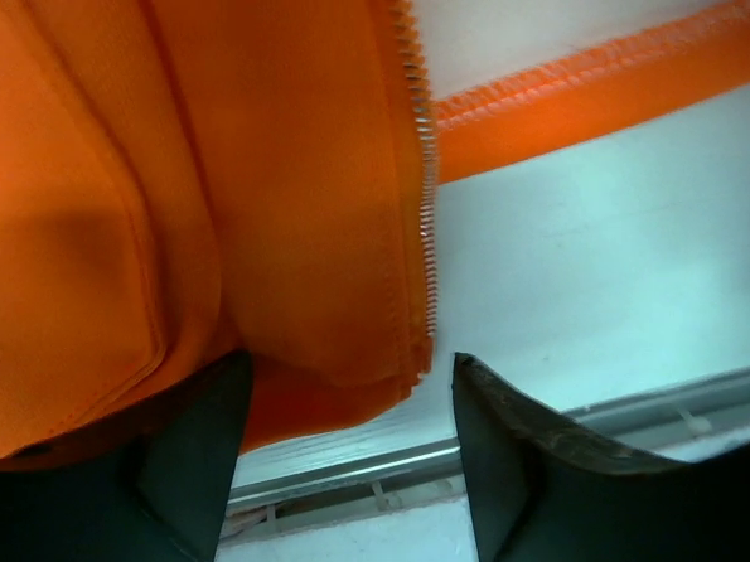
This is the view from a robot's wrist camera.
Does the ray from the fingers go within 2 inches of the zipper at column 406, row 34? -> No
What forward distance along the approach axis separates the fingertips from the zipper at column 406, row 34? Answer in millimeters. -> 22
